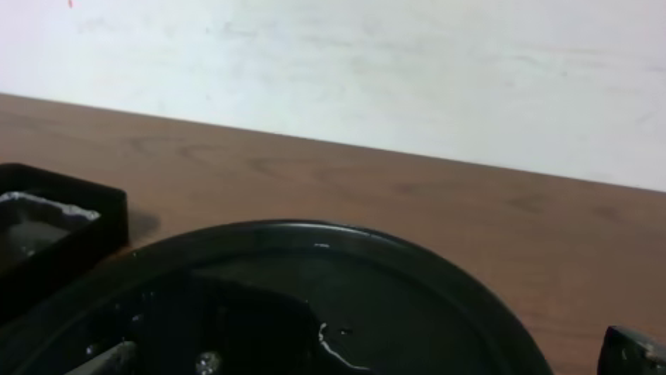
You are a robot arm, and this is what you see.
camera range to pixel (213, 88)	0.682m.
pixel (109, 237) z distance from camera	0.408m.
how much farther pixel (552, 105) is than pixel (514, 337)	0.226m.
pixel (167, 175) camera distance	0.562m.
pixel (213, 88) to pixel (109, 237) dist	0.332m.
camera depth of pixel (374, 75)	0.588m.
